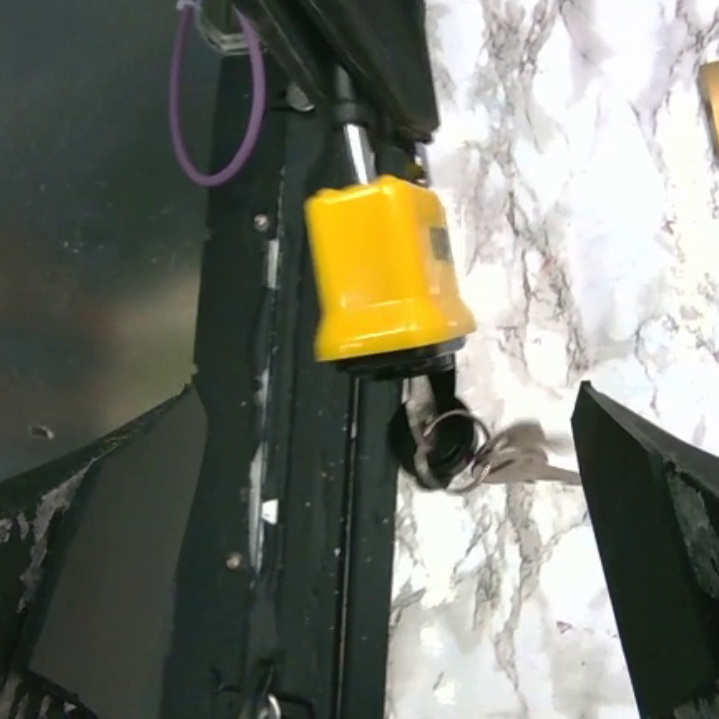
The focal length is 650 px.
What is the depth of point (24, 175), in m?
0.550
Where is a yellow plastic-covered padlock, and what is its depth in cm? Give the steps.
Location: (396, 313)
Endpoints: (383, 176), (397, 373)
Apparent span = √((397 − 383)² + (373 − 176)²) = 197 px
Real span ≈ 3.9 cm
Depth = focal length × real span ÷ apparent span = 650 × 3.9 ÷ 197 = 12.9 cm
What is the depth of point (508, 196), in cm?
43.0
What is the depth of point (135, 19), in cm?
53.8
